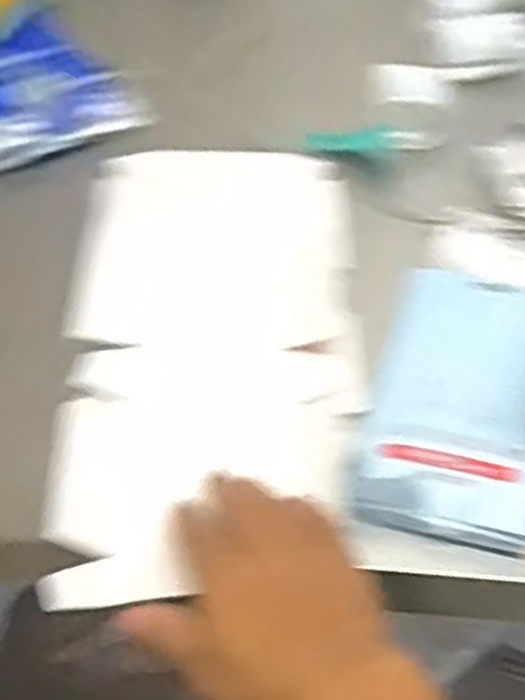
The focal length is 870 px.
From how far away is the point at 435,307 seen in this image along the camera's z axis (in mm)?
601

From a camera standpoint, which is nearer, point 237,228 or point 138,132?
point 237,228

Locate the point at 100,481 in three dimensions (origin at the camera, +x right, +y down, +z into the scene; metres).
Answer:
(-0.097, 0.082, 0.550)

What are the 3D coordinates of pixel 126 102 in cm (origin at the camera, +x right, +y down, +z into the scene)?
(-11.0, -20.6, 80.3)

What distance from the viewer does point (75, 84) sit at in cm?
80.0

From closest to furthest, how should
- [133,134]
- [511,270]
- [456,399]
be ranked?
[456,399] → [511,270] → [133,134]

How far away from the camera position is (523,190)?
71.8 centimetres

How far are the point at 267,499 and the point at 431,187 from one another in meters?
0.332

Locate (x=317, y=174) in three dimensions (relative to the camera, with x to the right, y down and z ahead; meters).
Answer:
(0.048, -0.139, 0.729)

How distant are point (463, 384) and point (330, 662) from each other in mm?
231

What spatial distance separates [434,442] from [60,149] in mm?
425

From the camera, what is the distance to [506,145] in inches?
29.30

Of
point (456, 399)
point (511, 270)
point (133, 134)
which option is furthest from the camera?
point (133, 134)

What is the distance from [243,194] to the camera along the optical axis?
70.3 centimetres

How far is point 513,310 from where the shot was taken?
1.942 feet

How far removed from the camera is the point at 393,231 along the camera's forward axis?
26.46 inches

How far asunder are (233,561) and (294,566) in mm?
35

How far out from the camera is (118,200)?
27.63 inches

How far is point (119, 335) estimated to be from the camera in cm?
62.2

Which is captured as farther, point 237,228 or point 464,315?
point 237,228

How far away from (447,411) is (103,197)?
0.330m

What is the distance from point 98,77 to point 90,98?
1.02 inches
